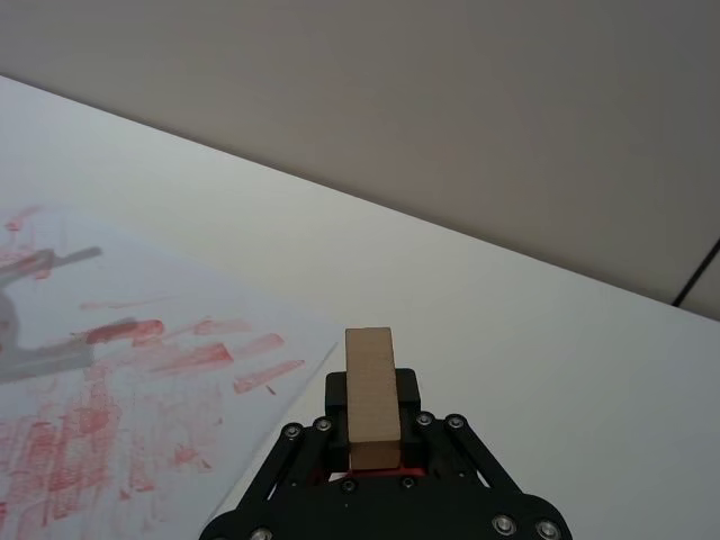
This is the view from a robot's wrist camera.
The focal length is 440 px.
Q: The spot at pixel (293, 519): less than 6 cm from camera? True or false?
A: false
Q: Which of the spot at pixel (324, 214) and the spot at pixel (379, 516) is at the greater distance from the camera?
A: spot at pixel (324, 214)
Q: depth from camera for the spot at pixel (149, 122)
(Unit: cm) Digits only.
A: 50.9
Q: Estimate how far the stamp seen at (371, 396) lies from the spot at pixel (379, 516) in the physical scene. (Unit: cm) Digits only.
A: 5.1
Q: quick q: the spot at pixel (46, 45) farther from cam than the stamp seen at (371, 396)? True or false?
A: true
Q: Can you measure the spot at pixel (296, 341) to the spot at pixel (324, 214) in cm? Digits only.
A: 14.8
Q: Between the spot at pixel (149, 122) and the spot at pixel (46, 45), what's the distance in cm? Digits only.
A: 15.6
